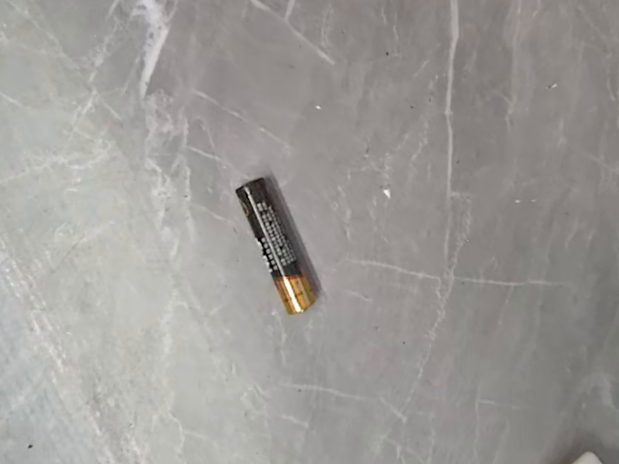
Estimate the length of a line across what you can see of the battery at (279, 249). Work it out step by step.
True size ~ 4.3 cm
Edge pixels: (250, 181), (305, 310)
Size in the image = sqrt((305 - 250)**2 + (310 - 181)**2) = 140 px
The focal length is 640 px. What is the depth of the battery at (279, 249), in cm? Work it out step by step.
Distance from the camera = focal length * true size / size in the image = 640 * 4.3 / 140 = 19.7 cm
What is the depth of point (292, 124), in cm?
21.8
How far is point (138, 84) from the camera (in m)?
0.211
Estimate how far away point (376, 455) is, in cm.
22.2
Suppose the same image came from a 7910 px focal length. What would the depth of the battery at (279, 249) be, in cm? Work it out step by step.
Distance from the camera = focal length * true size / size in the image = 7910 * 4.3 / 140 = 242.9 cm
